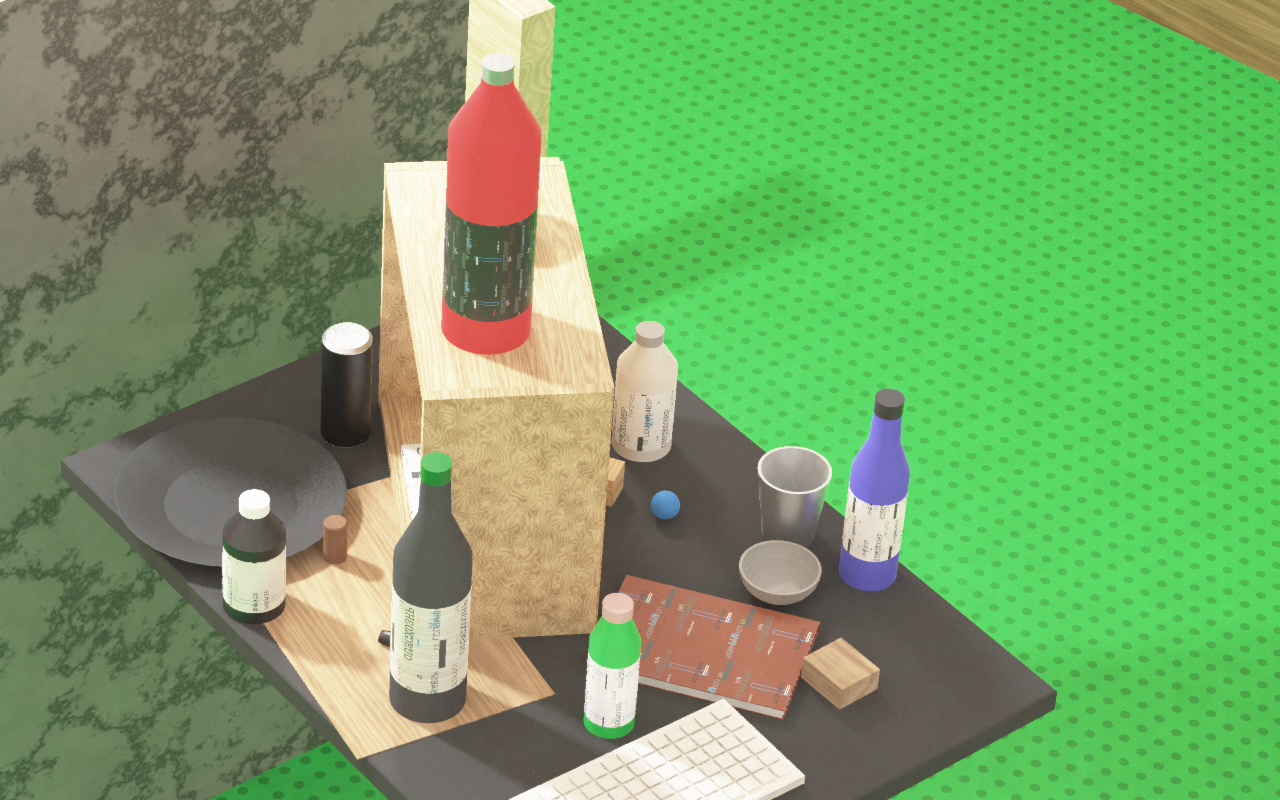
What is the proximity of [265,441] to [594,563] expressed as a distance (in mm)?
441

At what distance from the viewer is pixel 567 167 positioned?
6.022 m

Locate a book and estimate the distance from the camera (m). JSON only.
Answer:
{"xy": [718, 647], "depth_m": 4.033}

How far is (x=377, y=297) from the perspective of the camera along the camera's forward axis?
4.638 metres

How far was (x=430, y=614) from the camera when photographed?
384.9 cm

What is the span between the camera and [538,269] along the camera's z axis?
4.007 metres

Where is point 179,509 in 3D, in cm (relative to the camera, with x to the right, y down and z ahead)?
(-47.6, 11.3, 416.0)

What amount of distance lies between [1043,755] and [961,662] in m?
1.064

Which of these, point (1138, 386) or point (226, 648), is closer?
point (226, 648)

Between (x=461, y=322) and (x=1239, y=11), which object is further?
(x=1239, y=11)

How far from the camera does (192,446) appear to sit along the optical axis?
4.227m

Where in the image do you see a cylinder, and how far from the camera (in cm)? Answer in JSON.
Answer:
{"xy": [335, 539], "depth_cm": 409.0}

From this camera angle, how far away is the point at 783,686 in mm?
3994

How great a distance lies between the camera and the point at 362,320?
4643mm

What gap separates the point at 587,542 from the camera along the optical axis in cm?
397.8

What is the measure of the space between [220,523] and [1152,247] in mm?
2193

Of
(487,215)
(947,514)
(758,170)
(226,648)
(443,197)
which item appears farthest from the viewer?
(758,170)

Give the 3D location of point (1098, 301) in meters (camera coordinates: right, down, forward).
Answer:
(0.666, -0.143, 5.842)

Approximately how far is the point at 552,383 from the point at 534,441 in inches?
2.44
